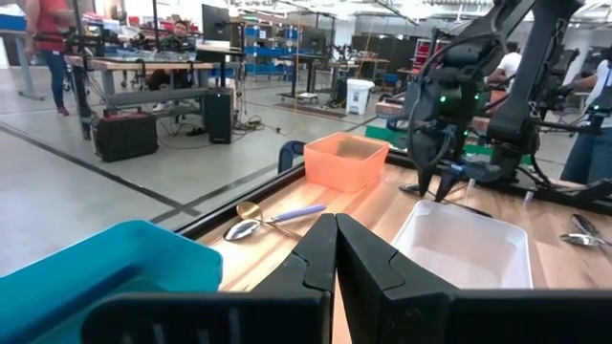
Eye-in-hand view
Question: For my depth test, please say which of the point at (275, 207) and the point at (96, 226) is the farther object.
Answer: point at (96, 226)

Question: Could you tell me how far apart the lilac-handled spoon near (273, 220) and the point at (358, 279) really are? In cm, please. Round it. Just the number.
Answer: 39

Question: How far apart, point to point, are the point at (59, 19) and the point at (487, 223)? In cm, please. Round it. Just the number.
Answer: 433

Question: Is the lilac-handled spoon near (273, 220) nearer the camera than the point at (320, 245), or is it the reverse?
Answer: point at (320, 245)

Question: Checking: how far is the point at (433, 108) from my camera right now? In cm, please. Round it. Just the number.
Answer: 45

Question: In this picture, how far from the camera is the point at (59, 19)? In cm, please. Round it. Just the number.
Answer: 320

